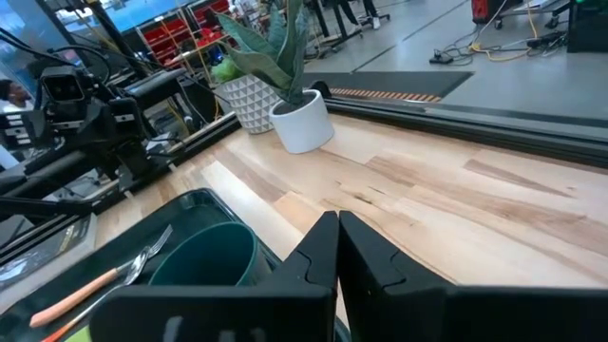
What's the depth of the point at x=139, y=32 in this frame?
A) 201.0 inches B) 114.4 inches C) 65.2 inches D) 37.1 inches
A
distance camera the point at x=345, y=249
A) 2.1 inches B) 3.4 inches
B
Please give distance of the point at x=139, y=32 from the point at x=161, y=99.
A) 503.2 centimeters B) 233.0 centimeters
A
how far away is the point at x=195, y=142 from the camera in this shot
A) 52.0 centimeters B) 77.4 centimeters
B
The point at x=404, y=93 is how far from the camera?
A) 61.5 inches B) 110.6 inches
B
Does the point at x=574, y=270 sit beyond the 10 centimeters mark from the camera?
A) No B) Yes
B
